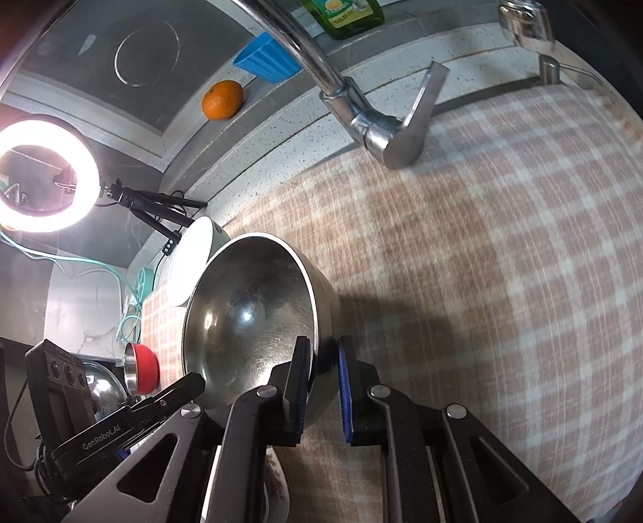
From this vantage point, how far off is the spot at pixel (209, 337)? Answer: About 197 millimetres
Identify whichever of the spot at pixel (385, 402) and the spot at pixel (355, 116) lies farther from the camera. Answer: The spot at pixel (355, 116)
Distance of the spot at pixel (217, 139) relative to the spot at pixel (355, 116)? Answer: About 264 millimetres
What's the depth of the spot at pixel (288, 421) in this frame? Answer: About 71 millimetres
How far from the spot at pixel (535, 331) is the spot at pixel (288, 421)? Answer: About 163 millimetres
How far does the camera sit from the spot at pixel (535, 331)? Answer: About 121 millimetres
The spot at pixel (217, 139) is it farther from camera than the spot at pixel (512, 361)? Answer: Yes
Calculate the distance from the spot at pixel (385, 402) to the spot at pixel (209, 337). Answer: About 172 millimetres
